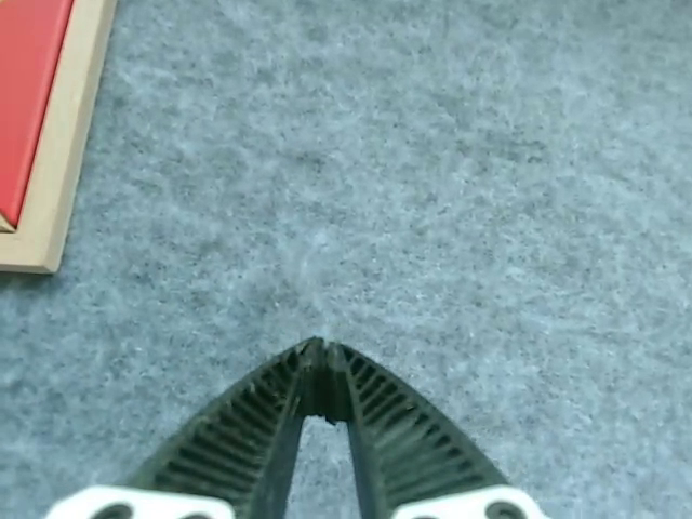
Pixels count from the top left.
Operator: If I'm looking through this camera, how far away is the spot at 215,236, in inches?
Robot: about 6 in
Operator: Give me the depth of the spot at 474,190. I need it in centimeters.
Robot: about 17 cm
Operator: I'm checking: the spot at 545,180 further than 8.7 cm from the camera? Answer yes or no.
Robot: yes
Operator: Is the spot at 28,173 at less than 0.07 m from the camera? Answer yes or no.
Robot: no
